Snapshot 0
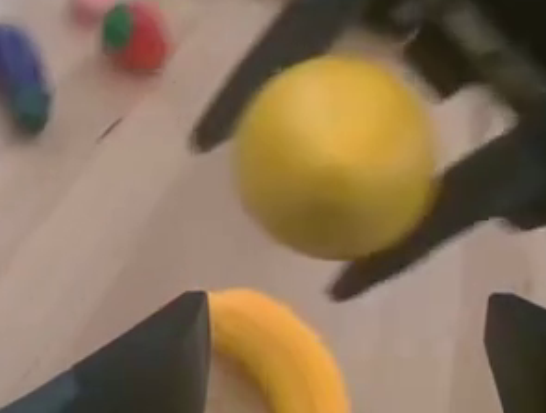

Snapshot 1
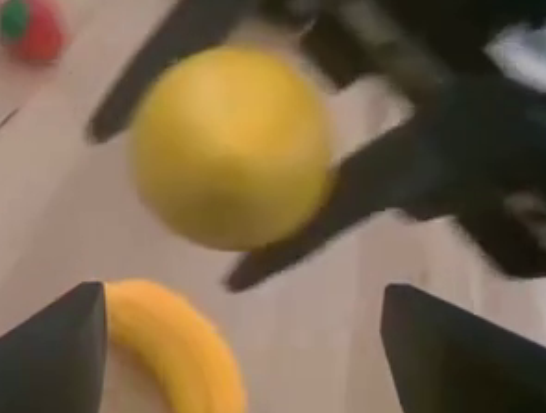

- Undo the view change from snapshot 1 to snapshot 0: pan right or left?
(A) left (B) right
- B
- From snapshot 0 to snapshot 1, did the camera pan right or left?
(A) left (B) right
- B
